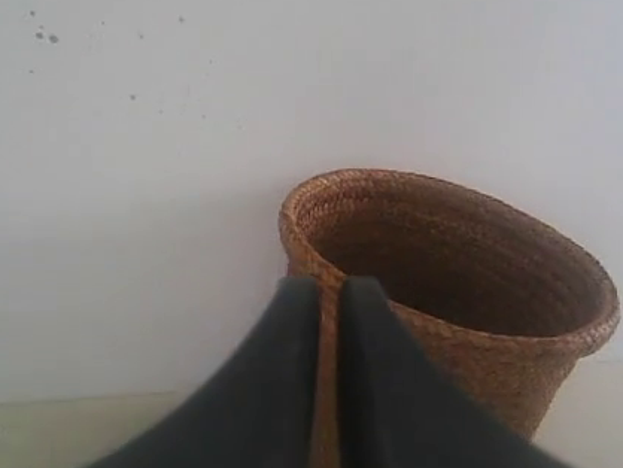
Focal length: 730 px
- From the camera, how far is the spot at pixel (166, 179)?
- 60.0 cm
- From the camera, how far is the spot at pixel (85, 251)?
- 60.9 cm
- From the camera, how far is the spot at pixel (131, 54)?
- 54.1 cm
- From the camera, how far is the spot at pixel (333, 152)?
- 64.1 cm
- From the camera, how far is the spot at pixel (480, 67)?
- 64.6 cm
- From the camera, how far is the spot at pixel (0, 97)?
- 52.9 cm
